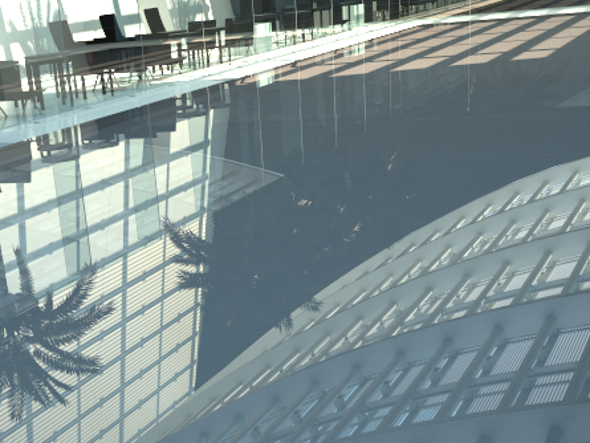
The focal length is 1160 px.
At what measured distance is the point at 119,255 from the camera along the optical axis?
8722 mm

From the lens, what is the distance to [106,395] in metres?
5.55

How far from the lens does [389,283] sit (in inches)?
289

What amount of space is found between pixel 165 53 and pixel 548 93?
8.91 m

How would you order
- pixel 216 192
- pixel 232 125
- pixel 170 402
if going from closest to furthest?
pixel 170 402, pixel 216 192, pixel 232 125

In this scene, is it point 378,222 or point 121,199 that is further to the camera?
point 121,199

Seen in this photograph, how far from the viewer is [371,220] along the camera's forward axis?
927 cm

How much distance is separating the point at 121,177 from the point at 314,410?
7.74 m

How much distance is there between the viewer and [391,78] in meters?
20.9

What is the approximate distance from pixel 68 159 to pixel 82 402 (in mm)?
9070

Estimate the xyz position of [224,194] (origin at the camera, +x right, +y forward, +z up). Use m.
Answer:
(-0.64, 10.99, 0.24)

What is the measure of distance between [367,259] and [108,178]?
17.0 feet

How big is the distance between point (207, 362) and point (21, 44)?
13560 millimetres

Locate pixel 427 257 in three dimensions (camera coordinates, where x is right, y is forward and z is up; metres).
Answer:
(0.87, 7.92, -0.25)

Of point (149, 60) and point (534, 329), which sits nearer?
point (534, 329)

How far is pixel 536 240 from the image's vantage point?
8.18 meters

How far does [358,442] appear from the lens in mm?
4754

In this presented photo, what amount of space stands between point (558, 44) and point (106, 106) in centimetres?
972

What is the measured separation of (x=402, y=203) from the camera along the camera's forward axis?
32.4 feet

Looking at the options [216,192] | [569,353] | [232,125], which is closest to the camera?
[569,353]

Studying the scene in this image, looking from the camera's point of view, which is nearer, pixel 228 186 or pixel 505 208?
pixel 505 208

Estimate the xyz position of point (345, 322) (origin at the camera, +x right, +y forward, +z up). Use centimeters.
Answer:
(28, 653, -55)

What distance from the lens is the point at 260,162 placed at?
12754 millimetres
